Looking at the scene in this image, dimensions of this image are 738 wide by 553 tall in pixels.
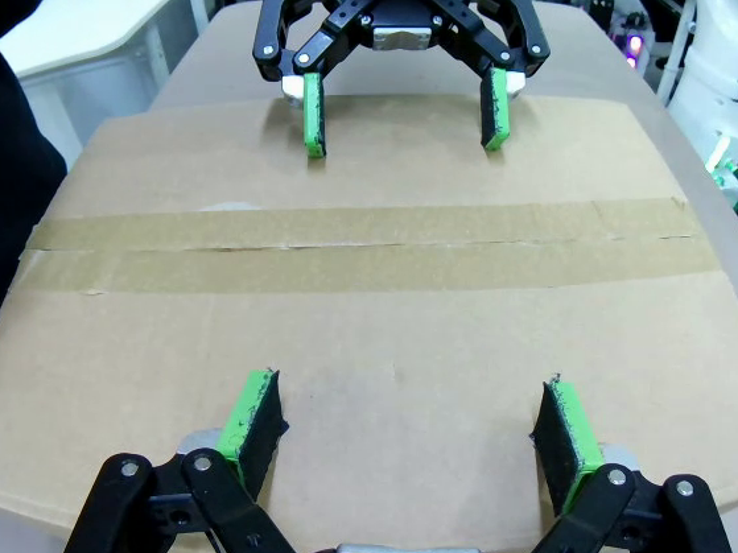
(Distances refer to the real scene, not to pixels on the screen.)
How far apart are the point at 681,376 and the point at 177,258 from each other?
213 mm

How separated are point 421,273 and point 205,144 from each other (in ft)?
0.489

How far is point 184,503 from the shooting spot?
0.094 m

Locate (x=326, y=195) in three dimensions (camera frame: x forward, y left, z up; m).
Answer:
(0.221, 0.020, 0.038)

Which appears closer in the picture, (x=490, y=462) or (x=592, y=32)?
(x=490, y=462)

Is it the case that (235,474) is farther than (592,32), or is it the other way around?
(592,32)

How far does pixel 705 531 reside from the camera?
6.8 cm

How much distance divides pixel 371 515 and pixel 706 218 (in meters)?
0.388

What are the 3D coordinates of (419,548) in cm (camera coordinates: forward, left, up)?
(12.4, -1.4, -7.9)

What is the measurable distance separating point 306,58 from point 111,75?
140.7 centimetres

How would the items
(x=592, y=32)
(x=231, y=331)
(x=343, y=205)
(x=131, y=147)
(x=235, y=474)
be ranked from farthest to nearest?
(x=592, y=32), (x=131, y=147), (x=343, y=205), (x=231, y=331), (x=235, y=474)

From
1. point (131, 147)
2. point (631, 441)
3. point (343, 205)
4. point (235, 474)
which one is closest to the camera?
point (235, 474)

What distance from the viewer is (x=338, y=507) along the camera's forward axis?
0.134 metres

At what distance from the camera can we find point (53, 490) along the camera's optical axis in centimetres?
12.9

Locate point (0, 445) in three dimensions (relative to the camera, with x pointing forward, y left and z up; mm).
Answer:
(137, 141, -65)

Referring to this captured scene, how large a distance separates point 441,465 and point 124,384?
0.118 metres

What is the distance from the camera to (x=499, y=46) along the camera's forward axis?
222mm

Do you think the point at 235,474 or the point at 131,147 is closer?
the point at 235,474

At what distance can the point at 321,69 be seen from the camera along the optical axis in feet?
0.740

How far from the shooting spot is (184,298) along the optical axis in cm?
18.7

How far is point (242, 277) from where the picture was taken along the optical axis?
19.3cm

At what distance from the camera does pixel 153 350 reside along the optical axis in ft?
0.564

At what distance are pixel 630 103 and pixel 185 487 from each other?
0.547 metres
